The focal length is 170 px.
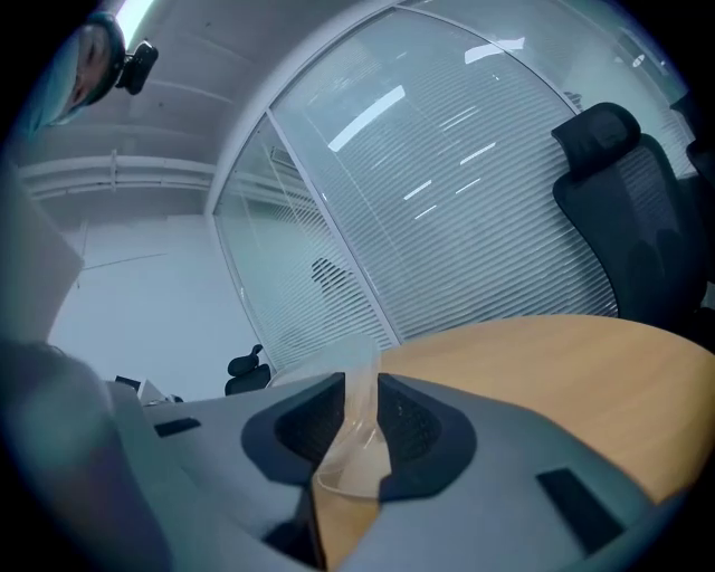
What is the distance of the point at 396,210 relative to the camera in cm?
59.5

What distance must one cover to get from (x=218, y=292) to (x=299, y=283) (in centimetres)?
99.6

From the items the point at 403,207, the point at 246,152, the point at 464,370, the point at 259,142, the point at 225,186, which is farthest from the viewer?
the point at 225,186

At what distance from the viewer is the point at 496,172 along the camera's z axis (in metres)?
0.402

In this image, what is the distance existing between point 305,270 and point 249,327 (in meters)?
0.903

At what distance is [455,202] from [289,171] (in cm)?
84.5

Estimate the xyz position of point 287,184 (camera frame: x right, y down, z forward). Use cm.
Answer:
(-39.4, -57.2, 81.7)

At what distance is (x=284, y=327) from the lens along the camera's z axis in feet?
3.492

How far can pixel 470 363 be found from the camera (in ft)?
1.063

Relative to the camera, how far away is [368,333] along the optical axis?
73.9 cm

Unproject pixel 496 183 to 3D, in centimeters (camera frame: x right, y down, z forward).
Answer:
(45.4, -34.3, 41.2)

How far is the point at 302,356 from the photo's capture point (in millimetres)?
1028

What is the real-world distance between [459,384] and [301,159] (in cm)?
110.6

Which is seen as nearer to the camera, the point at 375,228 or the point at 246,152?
the point at 375,228

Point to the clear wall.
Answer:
[360,387]

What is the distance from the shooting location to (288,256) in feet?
2.965

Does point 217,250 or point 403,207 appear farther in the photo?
point 217,250

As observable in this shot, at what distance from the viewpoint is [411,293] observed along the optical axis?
63.0cm
